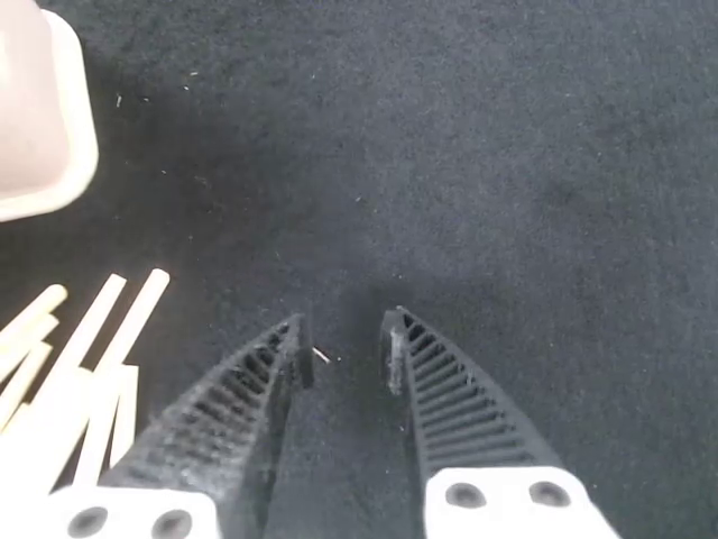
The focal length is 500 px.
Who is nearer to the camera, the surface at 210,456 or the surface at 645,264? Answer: surface at 210,456
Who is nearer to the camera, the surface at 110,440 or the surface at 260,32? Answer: surface at 110,440
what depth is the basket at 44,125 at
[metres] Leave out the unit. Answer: 0.154
